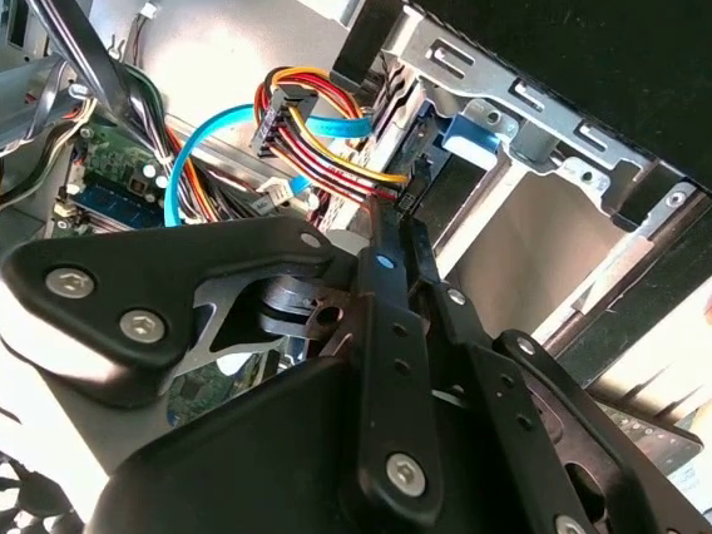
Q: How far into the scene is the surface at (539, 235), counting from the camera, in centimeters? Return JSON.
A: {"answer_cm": 24.4}
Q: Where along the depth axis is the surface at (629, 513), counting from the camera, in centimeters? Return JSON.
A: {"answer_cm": 8.5}
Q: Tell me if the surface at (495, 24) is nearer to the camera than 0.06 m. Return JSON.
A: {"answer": false}
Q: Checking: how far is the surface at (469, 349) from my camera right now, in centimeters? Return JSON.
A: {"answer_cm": 10.1}
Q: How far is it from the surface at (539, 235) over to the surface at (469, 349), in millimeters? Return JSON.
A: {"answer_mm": 161}
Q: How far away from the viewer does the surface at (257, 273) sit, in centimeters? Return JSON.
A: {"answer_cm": 9.9}
